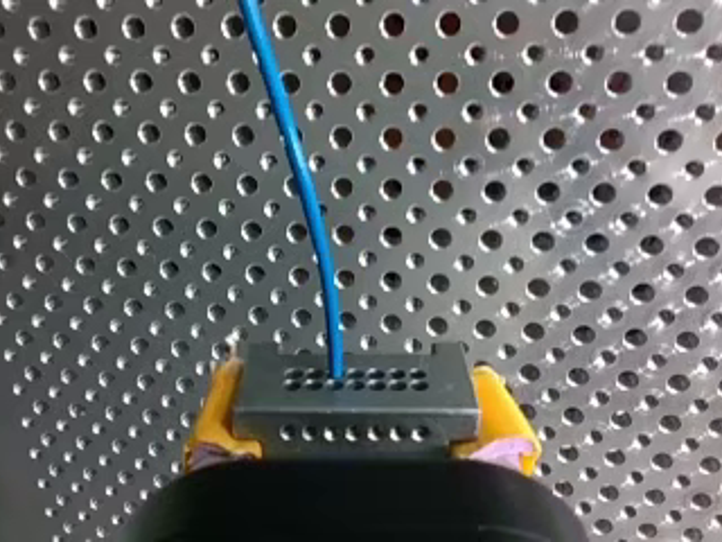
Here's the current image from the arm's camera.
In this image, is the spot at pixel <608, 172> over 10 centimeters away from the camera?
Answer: Yes.
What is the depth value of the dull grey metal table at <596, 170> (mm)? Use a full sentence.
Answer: The range from the camera to the dull grey metal table at <596, 170> is 259 millimeters.
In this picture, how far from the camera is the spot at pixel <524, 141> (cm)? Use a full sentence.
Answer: The spot at pixel <524, 141> lies at roughly 25.9 centimeters from the camera.
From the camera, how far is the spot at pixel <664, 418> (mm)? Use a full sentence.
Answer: The spot at pixel <664, 418> has a depth from the camera of 300 millimeters.
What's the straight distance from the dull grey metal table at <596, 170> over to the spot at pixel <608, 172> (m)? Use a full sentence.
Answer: A straight line from the dull grey metal table at <596, 170> to the spot at pixel <608, 172> would be 0.004 meters long.
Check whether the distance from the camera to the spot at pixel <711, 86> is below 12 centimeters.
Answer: No.
